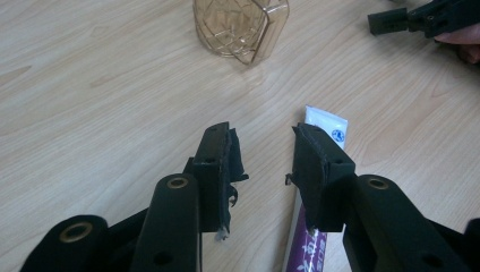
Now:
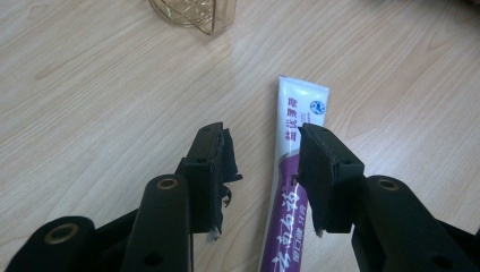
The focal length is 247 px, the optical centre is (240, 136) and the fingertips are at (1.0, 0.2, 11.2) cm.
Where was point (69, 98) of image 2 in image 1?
[118, 105]
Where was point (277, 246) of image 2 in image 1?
[303, 255]
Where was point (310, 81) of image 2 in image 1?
[331, 112]
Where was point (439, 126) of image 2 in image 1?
[443, 163]
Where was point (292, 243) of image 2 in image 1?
[316, 253]
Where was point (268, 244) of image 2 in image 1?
[293, 253]
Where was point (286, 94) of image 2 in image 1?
[312, 121]
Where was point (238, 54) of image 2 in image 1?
[269, 84]
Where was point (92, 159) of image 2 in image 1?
[132, 162]
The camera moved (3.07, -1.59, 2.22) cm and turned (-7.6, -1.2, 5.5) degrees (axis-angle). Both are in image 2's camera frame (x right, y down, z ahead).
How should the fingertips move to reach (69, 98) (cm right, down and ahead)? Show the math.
Match in image 1: (118, 105)
Lens distortion: small
With the camera's turn undone = (118, 105) rotated by (7.6, 1.2, -5.5) degrees = (118, 83)
Parallax in x = 118 − 69 = 49 px
Pixels from centre = 118 − 240 = -122 px
Depth = (focal length × move right − pixels from centre × move ahead) / parallax = (247 × 3.07 − (-122) × 2.22) / 49 = (758.29 − (-270.84)) / 49 = 1029.13 / 49 = 21.0 cm
Right of the camera ≈ -14.7 cm
Down from the camera ≈ -3.3 cm
Offset = (right, down, depth) − fingertips = (-14.7, -3.3, 21.0) − (1.0, 0.2, 11.2) = (-15.7, -3.5, 9.8) cm
Between the fingers? no
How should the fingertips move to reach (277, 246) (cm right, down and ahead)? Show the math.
Match in image 1: (303, 255)
Lens distortion: small
With the camera's turn undone = (303, 255) rotated by (7.6, 1.2, -5.5) degrees = (314, 211)
Parallax in x = 314 − 277 = 37 px
Pixels from centre = 314 − 240 = 74 px
Depth = (focal length × move right − pixels from centre × move ahead) / parallax = (247 × 3.07 − 74 × 2.22) / 37 = (758.29 − 164.28) / 37 = 594.01 / 37 = 16.1 cm
Right of the camera = (x − centre x) × depth / focal length = (277 − 240) × 16.1 / 247 = 2.4 cm
Down from the camera = (y − centre y) × depth / focal length = (246 − 136) × 16.1 / 247 = 7.2 cm
Offset = (right, down, depth) − fingertips = (2.4, 7.2, 16.1) − (1.0, 0.2, 11.2) = (1.4, 7.0, 4.9) cm
Between the fingers? no
